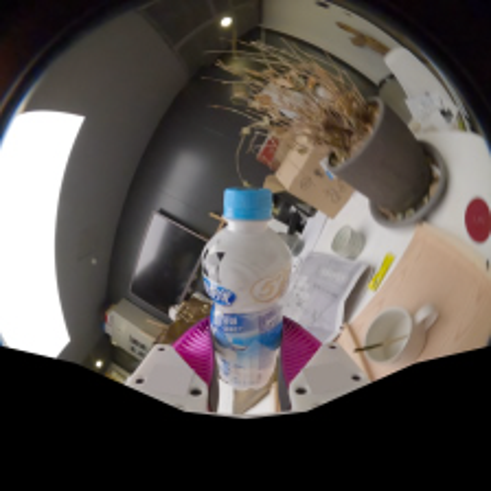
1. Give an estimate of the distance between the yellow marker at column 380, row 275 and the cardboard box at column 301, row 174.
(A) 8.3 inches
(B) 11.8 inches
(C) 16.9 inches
(C)
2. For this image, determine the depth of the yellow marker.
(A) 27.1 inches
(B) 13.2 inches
(B)
